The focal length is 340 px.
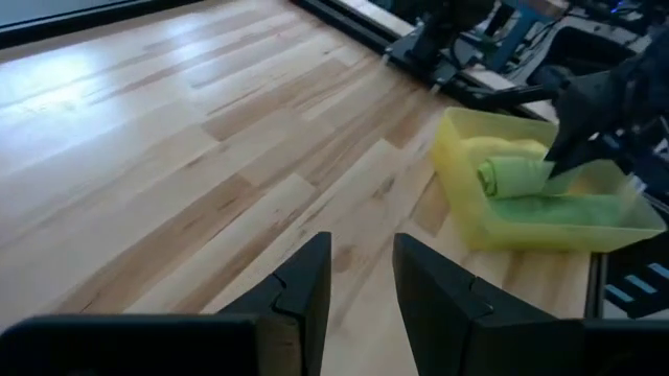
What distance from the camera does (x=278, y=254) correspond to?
0.318 m

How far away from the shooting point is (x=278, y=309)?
0.060 metres

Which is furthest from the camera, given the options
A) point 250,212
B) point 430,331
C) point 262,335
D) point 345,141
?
point 345,141

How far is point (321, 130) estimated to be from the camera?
0.436 m

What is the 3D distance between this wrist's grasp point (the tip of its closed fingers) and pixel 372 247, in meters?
0.244

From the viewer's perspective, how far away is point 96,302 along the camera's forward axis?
0.256m

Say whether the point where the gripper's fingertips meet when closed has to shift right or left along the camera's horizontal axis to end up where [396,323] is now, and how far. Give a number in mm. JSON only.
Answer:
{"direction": "right", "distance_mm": 44}

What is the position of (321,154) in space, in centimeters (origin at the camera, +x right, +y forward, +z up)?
(-1.9, 41.0, 4.5)

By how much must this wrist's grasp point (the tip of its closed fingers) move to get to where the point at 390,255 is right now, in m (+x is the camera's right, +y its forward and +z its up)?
(0.044, 0.239, -0.047)

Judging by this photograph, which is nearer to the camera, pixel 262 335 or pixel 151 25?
pixel 262 335

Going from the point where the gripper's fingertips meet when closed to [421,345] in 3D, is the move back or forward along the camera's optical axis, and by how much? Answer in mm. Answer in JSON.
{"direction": "back", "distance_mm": 28}

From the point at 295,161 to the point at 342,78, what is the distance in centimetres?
19.5

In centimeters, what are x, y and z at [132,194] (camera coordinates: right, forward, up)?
(-19.2, 31.5, -0.4)

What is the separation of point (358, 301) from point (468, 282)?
0.826ft

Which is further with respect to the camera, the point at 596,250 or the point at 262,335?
the point at 596,250

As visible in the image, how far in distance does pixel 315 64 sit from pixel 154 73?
0.226m

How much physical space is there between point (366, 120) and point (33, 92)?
1.249 ft

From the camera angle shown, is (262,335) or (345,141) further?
(345,141)

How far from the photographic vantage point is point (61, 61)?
15.47 inches

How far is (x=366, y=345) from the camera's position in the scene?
0.948 feet

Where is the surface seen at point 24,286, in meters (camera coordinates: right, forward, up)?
(-0.234, 0.250, -0.072)

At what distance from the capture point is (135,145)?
1.144 ft

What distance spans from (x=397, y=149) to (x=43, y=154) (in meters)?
0.383

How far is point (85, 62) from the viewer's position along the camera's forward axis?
401 millimetres

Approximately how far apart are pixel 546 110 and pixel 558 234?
0.327m

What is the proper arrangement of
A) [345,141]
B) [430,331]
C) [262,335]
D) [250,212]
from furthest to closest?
[345,141], [250,212], [430,331], [262,335]

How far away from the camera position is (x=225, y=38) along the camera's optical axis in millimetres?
503
